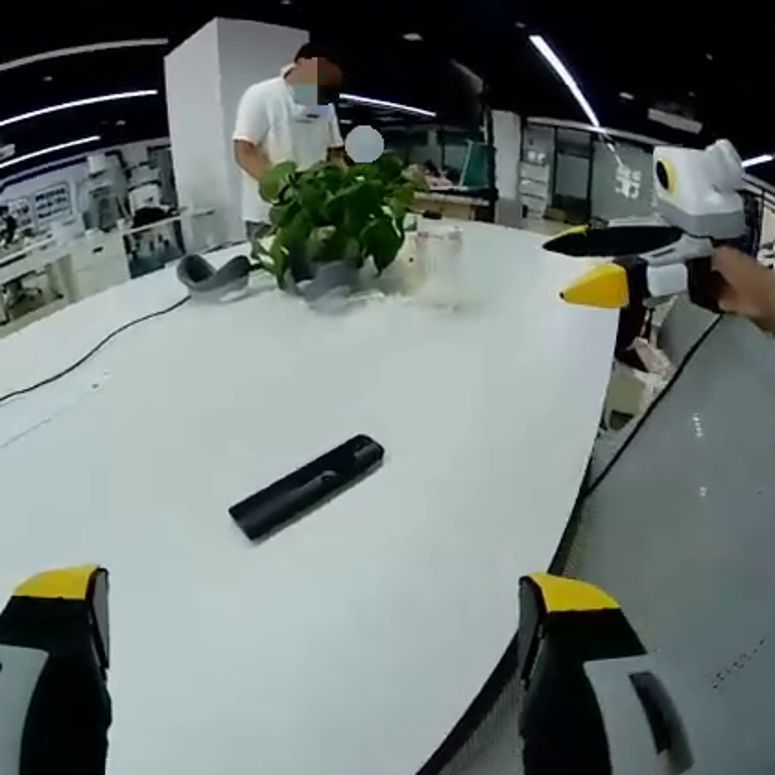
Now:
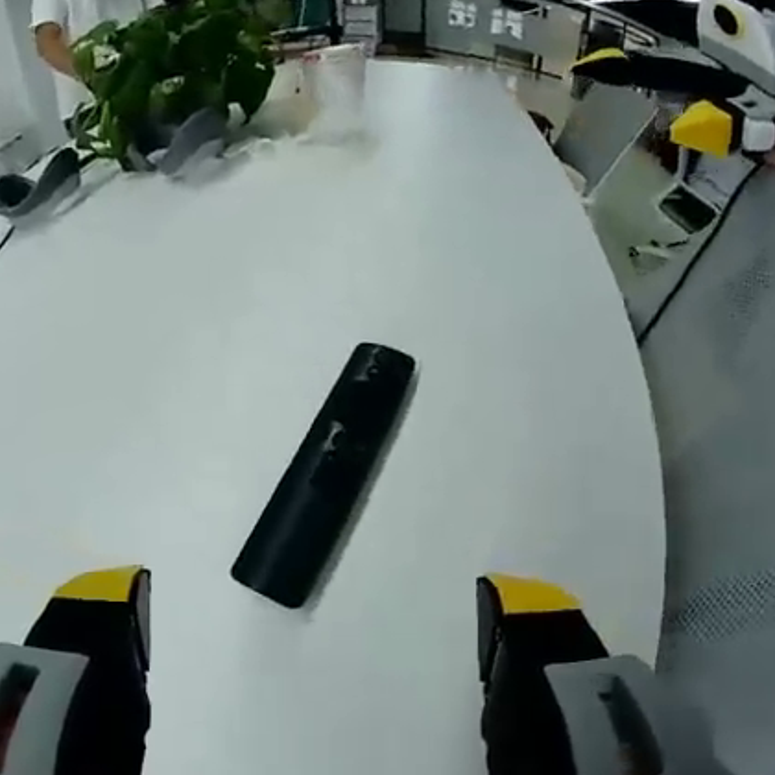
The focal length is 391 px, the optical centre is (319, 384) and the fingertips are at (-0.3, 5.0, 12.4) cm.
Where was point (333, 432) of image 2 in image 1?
[324, 474]
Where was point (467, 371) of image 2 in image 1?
[421, 468]
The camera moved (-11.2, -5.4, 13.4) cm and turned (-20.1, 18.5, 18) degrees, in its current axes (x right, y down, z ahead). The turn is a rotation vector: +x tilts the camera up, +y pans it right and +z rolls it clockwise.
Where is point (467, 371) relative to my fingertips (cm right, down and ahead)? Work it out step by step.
In image 1: (421, 468)
Lens distortion: small
Without the rotation = (421, 468) rotated by (20.1, -18.5, -18) degrees = (292, 315)
Shift in x = 292 − 467 = -175 px
Pixels from centre = 292 − 319 = -27 px
Depth = (focal length × move right − pixels from centre × move ahead) / shift = (391 × (-11.2) − (-27) × 13.4) / (-175) = (-4379.2 − (-361.8)) / (-175) = -4017.4 / (-175) = 23.0 cm
Right of the camera ≈ 9.2 cm
Down from the camera ≈ -0.8 cm
From the fingertips = (right, down, depth) − fingertips = (9.2, -0.8, 23.0) − (-0.3, 5.0, 12.4) = (9.5, -5.8, 10.6) cm
Between the fingers? no
